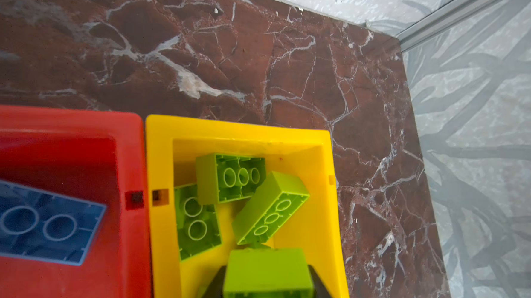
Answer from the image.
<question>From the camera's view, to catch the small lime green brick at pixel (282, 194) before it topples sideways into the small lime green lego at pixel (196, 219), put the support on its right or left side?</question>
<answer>left</answer>
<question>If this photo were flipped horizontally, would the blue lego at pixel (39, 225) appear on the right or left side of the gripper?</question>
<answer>right</answer>
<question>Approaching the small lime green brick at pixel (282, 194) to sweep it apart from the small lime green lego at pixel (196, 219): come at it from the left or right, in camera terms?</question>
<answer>left</answer>
